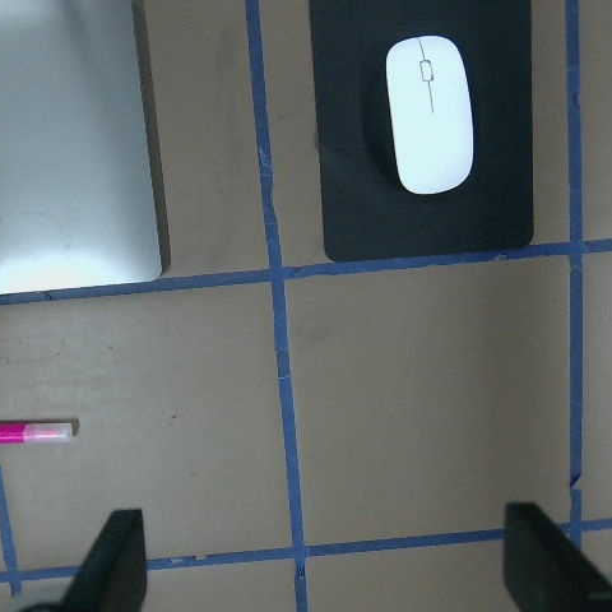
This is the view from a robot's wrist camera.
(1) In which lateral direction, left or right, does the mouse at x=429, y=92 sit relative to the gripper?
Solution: Right for the mouse at x=429, y=92.
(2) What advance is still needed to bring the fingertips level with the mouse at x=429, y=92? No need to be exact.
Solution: Estimated 29 centimetres.
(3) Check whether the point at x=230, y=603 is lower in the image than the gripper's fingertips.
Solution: Yes.
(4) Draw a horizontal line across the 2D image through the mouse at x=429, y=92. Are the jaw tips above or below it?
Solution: The jaw tips appear below the mouse at x=429, y=92 in the 2D image.
